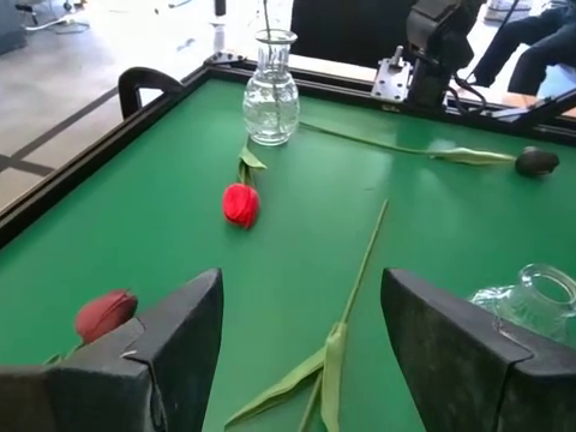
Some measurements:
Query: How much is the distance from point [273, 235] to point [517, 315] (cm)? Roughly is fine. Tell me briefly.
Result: The distance is about 23 centimeters.
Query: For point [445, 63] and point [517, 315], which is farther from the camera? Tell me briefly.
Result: Point [445, 63], I'd say.
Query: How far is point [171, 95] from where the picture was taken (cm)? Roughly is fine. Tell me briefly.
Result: The depth is 58 centimeters.
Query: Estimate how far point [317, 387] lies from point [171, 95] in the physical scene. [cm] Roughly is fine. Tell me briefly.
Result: 48 centimeters
